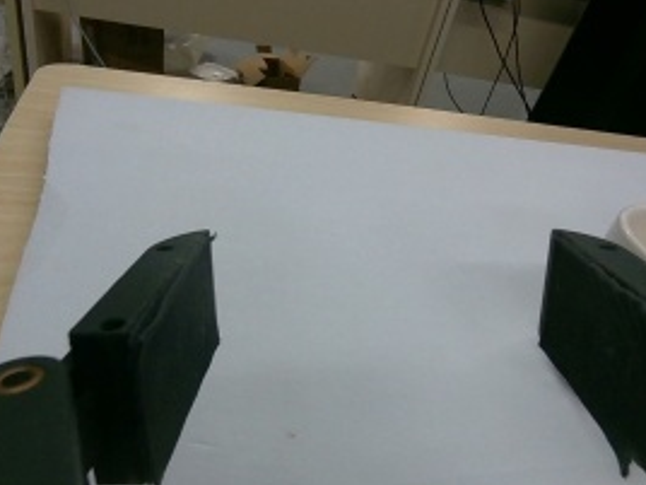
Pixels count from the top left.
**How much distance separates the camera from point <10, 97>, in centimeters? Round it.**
157 cm

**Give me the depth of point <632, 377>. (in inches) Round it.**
3 in

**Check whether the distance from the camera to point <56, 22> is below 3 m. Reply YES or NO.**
YES

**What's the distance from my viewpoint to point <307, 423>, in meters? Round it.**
0.18 m

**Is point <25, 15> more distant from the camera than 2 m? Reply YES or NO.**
NO

